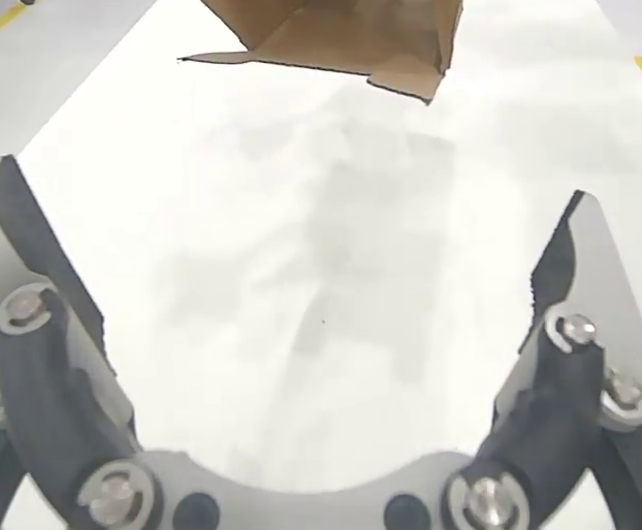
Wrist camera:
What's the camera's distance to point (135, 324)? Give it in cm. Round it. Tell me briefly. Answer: The z-distance from the camera to point (135, 324) is 32 centimeters.
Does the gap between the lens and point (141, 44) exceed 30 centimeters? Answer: Yes.
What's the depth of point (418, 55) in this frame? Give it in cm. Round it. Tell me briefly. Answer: The camera is separated from point (418, 55) by 18 centimeters.
